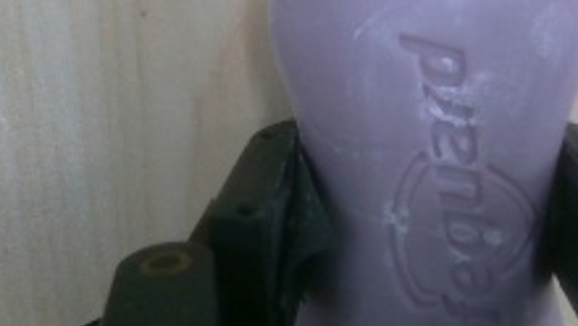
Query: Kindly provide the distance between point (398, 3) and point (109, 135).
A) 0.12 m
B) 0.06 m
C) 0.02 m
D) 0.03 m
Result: B
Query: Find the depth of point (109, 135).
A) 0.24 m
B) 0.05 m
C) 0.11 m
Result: C
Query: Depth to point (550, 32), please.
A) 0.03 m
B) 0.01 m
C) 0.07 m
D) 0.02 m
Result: C
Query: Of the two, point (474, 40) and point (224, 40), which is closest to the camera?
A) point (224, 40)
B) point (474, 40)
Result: B
